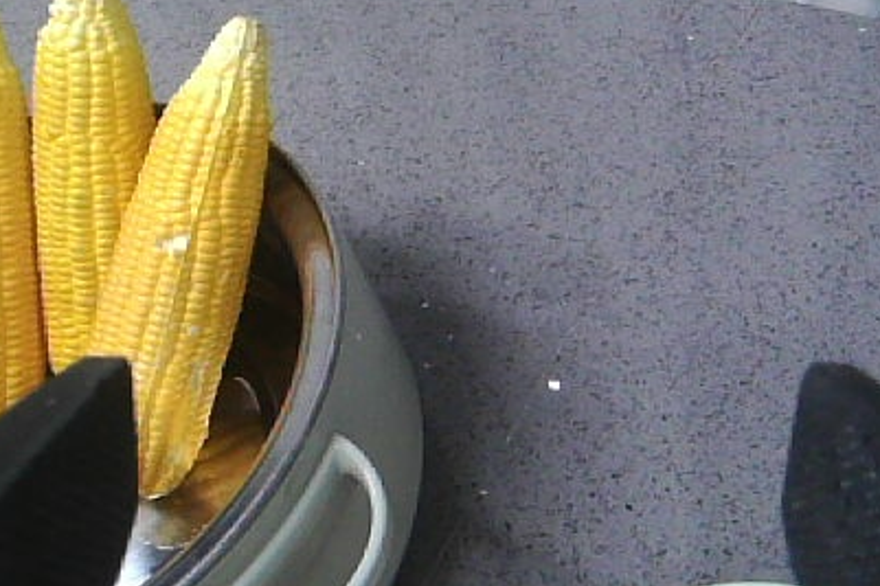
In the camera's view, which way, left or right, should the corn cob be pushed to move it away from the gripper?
left
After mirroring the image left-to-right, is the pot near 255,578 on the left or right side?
right
